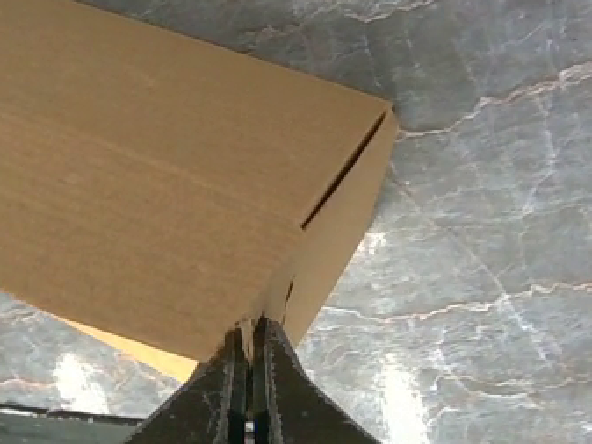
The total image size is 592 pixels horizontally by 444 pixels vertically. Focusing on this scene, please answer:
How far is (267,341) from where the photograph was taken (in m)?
0.129

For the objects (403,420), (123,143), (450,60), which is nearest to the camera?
(123,143)

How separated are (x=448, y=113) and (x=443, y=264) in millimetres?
55

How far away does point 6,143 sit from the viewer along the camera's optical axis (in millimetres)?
158

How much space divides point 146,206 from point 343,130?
69mm

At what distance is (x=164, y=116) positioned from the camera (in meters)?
0.180

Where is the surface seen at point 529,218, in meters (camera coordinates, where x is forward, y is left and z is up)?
(0.226, -0.075, 0.001)

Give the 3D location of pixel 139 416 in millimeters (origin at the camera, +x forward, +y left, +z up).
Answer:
(343, 80, -100)

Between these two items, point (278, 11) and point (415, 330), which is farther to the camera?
point (415, 330)

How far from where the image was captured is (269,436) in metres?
0.086

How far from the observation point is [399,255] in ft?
0.816

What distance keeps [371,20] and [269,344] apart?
0.416 feet

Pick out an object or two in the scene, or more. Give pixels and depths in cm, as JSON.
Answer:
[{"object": "box", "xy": [51, 164], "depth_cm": 15.5}]

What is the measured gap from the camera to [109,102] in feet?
0.593

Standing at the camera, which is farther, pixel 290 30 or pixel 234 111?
pixel 290 30

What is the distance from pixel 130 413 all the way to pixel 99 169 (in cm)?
22.2

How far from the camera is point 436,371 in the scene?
266 millimetres

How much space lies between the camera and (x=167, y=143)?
16.8 centimetres
